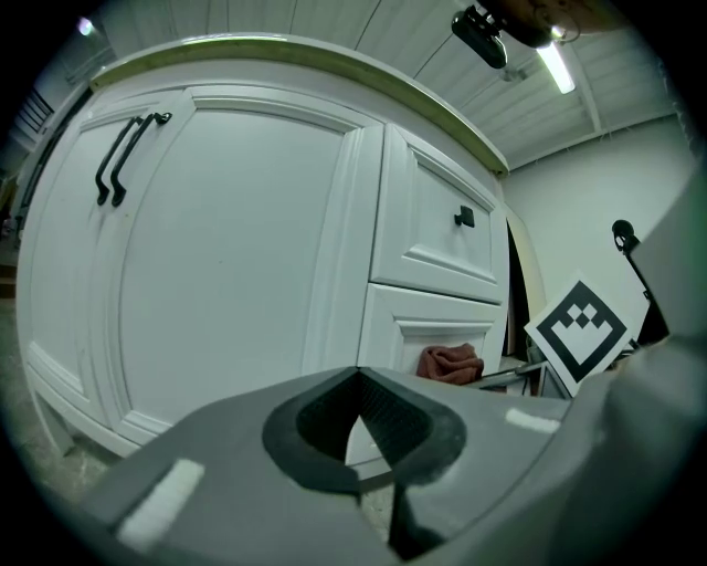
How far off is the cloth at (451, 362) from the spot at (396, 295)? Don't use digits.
ten centimetres
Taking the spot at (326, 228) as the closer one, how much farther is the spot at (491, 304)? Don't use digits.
ten centimetres
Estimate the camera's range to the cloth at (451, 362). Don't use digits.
fifteen centimetres
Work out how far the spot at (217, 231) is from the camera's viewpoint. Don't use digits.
twelve centimetres
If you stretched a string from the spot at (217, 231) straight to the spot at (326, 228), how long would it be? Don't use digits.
ten centimetres
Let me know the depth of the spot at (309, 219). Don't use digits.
fifteen centimetres
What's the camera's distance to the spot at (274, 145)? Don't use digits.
thirteen centimetres
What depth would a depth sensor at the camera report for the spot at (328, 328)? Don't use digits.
fourteen centimetres
